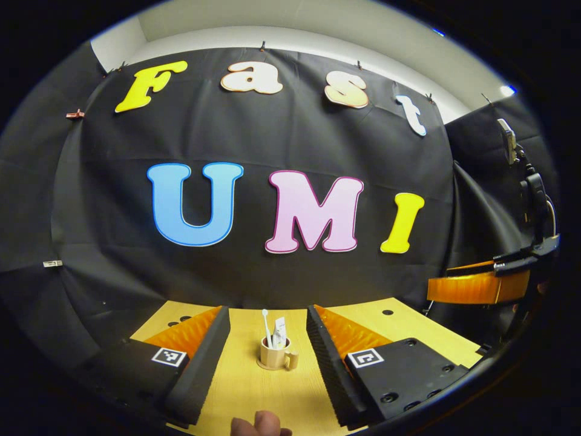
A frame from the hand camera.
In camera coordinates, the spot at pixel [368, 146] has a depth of 64.2 cm.
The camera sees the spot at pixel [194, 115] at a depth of 51.0 cm.
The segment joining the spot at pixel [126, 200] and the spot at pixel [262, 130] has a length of 54.6 cm.
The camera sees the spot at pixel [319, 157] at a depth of 63.1 cm.
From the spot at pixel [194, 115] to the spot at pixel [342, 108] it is 54.0 cm.
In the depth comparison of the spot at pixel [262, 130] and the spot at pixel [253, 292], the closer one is the spot at pixel [262, 130].
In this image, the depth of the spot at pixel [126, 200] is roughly 49.3 cm.
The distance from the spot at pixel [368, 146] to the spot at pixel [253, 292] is 78.3 cm.
